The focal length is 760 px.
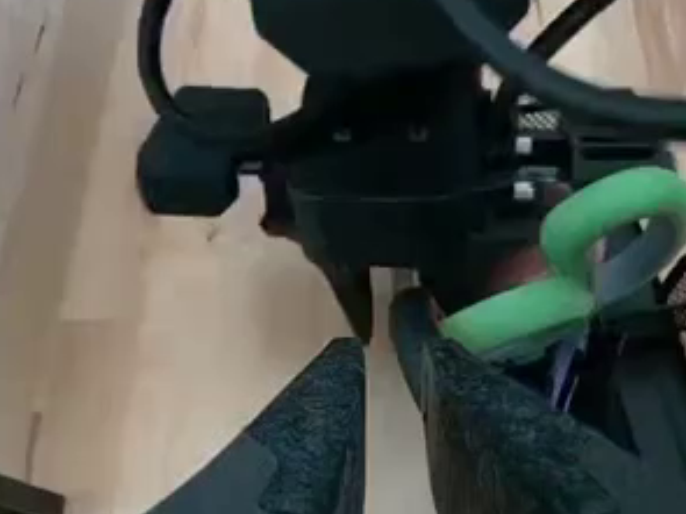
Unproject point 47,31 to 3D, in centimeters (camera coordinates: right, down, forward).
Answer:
(-18.3, -14.0, 46.0)

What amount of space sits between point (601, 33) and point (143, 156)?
26.3 cm

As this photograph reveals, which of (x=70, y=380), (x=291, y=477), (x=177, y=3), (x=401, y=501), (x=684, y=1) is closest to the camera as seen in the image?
(x=291, y=477)

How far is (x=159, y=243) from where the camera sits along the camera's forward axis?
385 mm

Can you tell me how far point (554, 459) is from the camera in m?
0.07

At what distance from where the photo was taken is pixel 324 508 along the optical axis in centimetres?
6.1

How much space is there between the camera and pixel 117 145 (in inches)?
16.34

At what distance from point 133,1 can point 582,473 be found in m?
0.46

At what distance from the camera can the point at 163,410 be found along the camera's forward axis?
1.140ft

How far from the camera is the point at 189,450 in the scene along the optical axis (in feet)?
1.11

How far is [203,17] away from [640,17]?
24.8cm

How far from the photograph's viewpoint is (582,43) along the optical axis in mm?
401

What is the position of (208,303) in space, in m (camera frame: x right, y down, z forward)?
(-0.066, 0.023, 0.367)

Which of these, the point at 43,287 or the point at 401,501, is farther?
the point at 43,287

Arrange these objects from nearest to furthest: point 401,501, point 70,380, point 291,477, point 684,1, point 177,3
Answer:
point 291,477 → point 401,501 → point 70,380 → point 684,1 → point 177,3

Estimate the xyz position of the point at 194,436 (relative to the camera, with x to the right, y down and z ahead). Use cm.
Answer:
(-6.7, 8.1, 34.1)

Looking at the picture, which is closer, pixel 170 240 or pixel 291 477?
pixel 291 477

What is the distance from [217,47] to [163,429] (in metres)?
0.22

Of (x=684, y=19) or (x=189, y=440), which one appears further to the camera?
(x=684, y=19)

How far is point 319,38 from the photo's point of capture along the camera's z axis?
156 millimetres

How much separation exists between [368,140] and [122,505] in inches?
8.65

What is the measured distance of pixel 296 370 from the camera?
1.139 ft
